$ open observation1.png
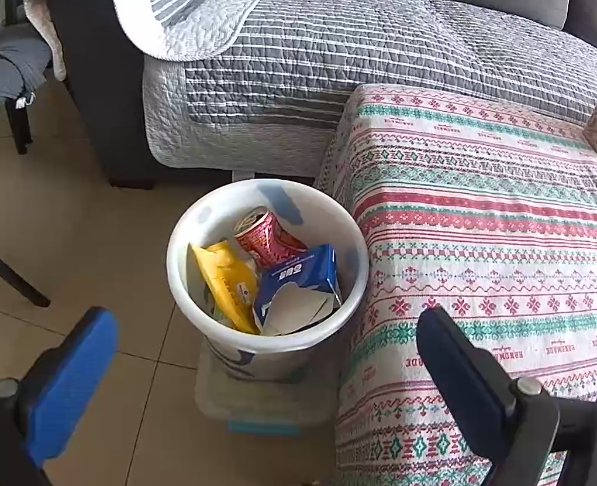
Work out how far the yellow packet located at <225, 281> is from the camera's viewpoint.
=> About 36.0 cm.
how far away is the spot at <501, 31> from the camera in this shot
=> About 64.8 cm.
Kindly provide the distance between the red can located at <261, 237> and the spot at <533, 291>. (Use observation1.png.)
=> About 28.4 cm.
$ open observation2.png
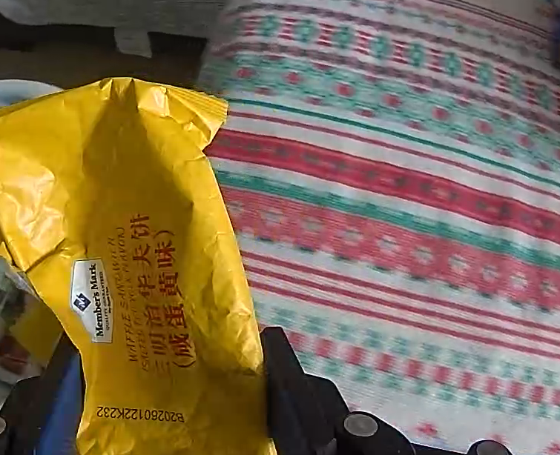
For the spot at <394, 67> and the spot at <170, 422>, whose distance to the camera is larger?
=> The spot at <394, 67>.
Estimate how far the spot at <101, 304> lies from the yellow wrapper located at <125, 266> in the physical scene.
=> About 1.3 cm.
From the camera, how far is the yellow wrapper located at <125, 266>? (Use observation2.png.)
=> About 10.8 cm.
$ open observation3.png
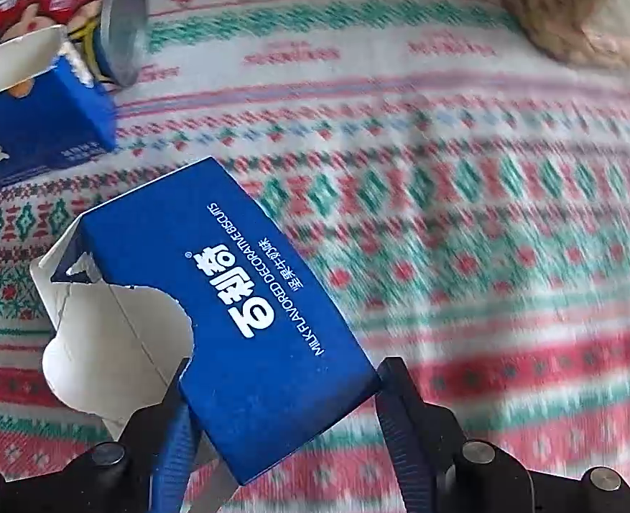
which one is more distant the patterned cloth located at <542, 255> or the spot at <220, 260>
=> The patterned cloth located at <542, 255>.
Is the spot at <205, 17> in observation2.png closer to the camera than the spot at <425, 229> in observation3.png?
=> No.
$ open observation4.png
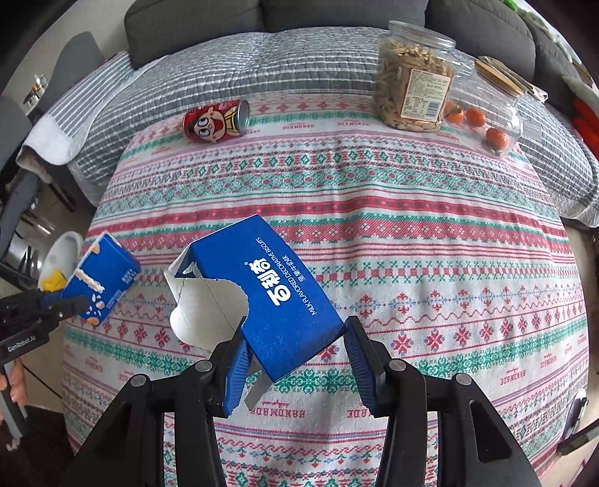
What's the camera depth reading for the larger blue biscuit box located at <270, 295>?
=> About 11.0 cm.
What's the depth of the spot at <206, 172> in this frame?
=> About 24.5 cm.
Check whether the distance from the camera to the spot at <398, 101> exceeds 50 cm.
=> No.
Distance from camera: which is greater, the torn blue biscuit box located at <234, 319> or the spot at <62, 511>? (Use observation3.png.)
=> The torn blue biscuit box located at <234, 319>.
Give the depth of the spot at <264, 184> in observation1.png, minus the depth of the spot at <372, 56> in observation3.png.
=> 20.4 cm.
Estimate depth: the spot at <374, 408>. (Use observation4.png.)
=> About 6.4 cm.
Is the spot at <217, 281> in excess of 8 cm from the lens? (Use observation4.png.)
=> Yes.
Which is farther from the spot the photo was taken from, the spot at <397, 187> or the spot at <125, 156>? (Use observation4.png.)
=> The spot at <125, 156>.
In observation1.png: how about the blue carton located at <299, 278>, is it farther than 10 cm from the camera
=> Yes.
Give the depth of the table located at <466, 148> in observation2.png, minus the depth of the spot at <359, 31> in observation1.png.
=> -31.8 cm.
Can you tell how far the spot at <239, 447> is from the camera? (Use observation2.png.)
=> About 10.3 cm.
